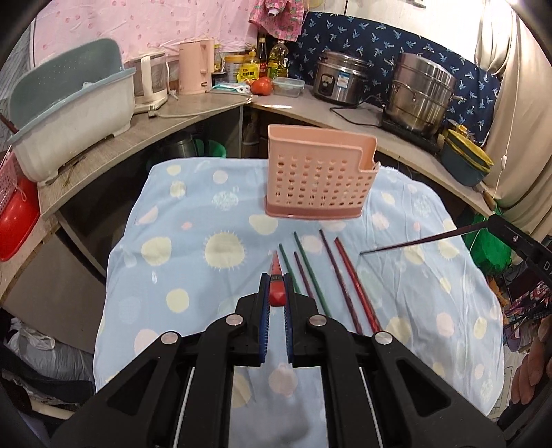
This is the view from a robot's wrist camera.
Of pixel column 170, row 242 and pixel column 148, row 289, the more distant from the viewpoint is pixel column 170, row 242.
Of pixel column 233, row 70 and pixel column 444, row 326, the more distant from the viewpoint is pixel column 233, row 70.
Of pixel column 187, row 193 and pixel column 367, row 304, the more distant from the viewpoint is pixel column 187, row 193.
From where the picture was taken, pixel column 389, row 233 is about 37 cm away.
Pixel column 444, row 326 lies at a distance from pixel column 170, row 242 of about 47 cm.
